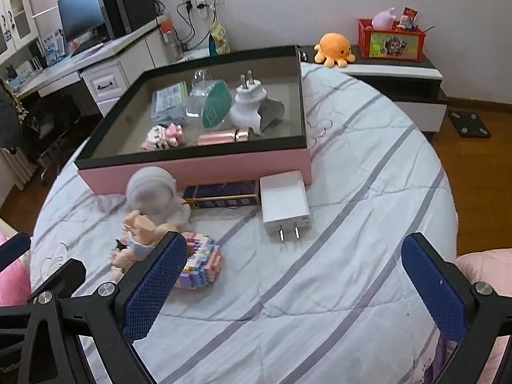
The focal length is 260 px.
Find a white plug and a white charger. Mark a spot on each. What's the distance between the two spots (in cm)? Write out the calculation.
White plug: at (247, 104), depth ≈ 27.9 cm
White charger: at (283, 202), depth ≈ 21.2 cm
Difference across the image ≈ 10.7 cm
Depth difference = 27.9 − 21.2 = 6.7 cm
Total distance = √(difference across the image² + depth difference²) = √(10.7² + 6.7²) = 12.6 cm
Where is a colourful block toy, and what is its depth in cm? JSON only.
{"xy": [201, 259], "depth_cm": 17.4}
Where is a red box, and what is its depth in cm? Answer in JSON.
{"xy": [390, 42], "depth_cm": 109.1}
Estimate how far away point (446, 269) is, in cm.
7.4
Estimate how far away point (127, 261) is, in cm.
15.5
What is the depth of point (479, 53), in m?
1.212
